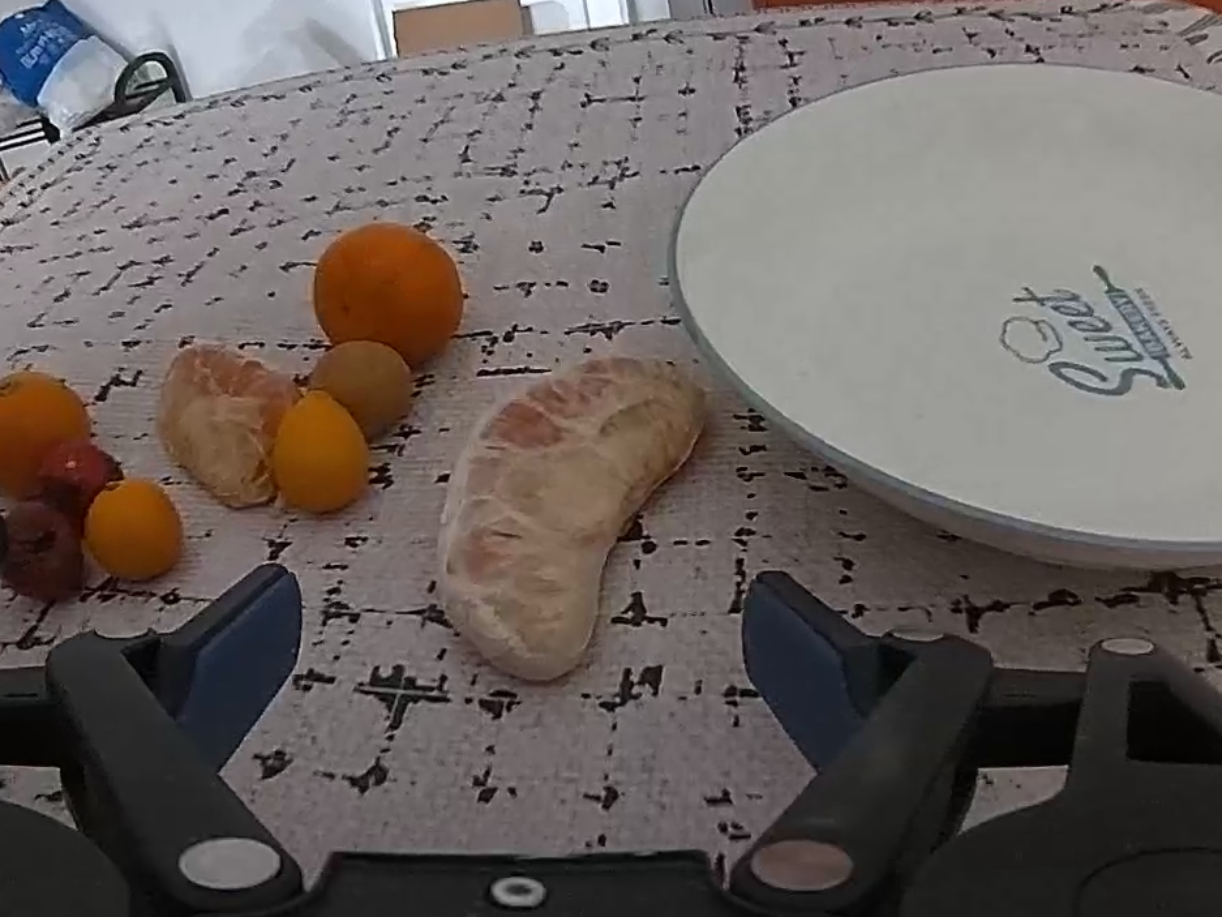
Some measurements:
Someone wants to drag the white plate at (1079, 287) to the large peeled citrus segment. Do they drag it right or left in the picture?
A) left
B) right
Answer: A) left
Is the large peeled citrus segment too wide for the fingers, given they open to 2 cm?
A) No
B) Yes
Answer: B) Yes
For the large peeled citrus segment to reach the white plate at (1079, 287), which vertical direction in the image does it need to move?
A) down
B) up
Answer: B) up
